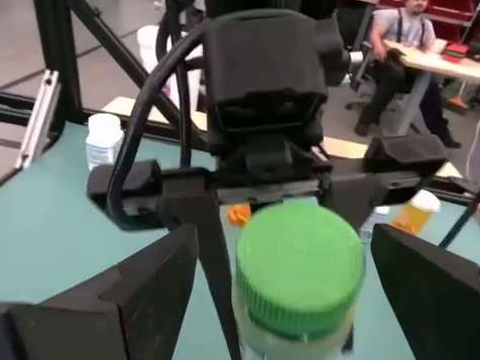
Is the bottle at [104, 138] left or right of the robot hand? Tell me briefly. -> Left, I think.
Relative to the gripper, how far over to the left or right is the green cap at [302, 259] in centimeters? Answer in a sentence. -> My estimate is 0.4 cm to the right.
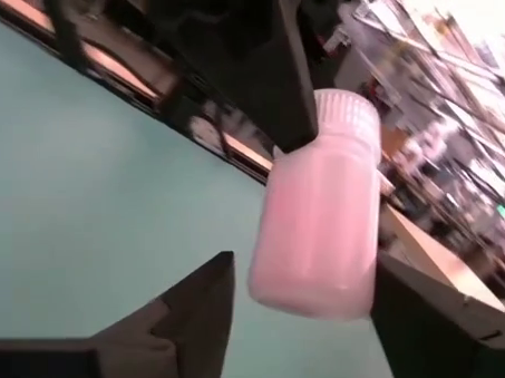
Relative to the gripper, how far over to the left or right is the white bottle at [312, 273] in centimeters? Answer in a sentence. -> My estimate is 0.2 cm to the right.
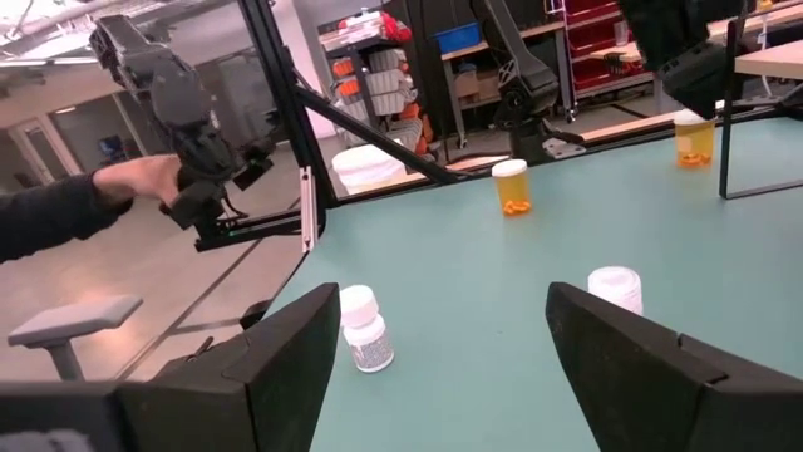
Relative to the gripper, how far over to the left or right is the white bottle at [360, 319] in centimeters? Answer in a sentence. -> My estimate is 4.5 cm to the left.
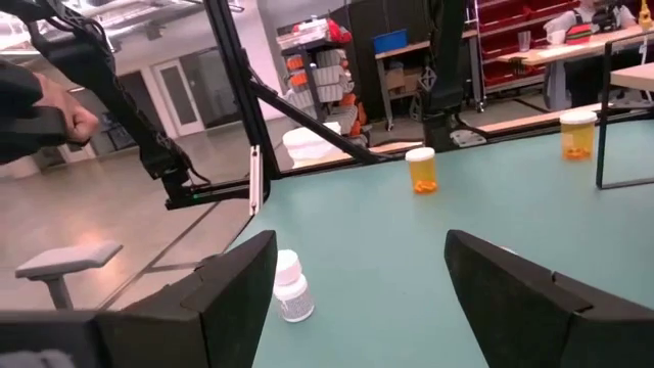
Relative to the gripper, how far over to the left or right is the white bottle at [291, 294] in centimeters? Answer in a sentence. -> My estimate is 4.7 cm to the left.
